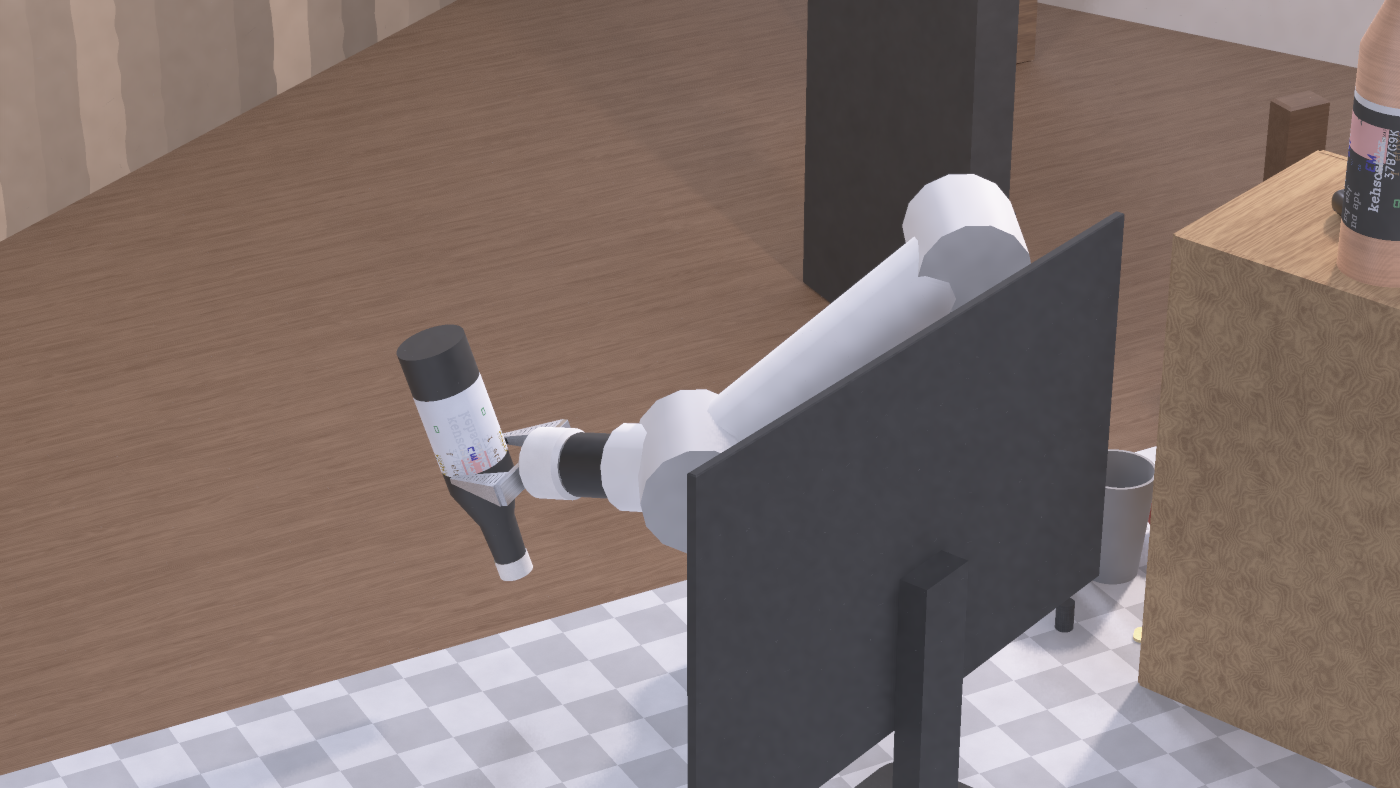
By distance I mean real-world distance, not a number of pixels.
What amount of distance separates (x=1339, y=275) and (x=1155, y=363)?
96.43 inches

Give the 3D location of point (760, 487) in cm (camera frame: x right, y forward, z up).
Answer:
(4.2, 214.2, -6.5)

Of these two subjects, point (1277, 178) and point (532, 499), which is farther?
point (532, 499)

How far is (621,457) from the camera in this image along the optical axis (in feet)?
8.239

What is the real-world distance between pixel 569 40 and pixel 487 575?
79.59 inches

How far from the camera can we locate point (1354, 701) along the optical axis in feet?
8.397

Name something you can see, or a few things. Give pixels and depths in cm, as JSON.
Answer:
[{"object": "cap", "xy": [1065, 616], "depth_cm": 278.1}]

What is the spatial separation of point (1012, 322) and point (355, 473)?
234.6 centimetres

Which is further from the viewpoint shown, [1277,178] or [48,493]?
[48,493]

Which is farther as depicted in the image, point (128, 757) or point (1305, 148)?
point (1305, 148)

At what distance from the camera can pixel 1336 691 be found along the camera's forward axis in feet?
8.426

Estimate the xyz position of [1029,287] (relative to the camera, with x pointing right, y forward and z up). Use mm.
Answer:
(251, 2361, 81)

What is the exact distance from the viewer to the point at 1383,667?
2527 millimetres

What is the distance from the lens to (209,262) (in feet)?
17.092

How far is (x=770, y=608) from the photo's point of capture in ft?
7.220

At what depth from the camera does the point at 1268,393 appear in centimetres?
250.4

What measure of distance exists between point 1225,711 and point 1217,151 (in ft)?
10.130

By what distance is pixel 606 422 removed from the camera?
471.3 cm
